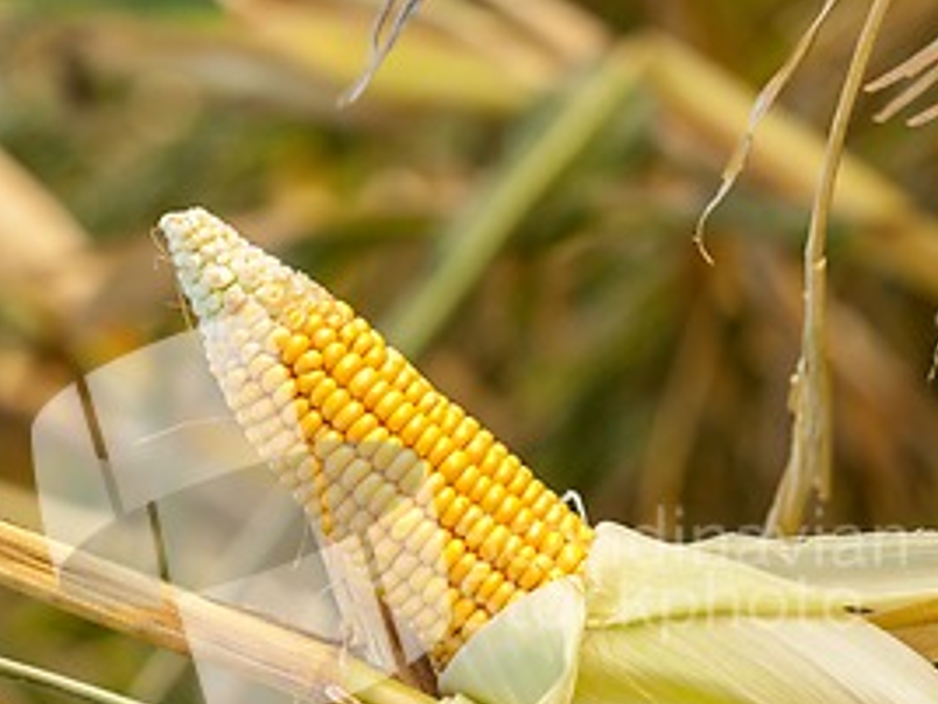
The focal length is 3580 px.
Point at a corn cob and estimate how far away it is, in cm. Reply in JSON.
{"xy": [369, 443], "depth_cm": 82.4}
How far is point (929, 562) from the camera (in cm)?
85.8
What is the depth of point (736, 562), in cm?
85.5
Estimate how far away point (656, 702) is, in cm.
83.7
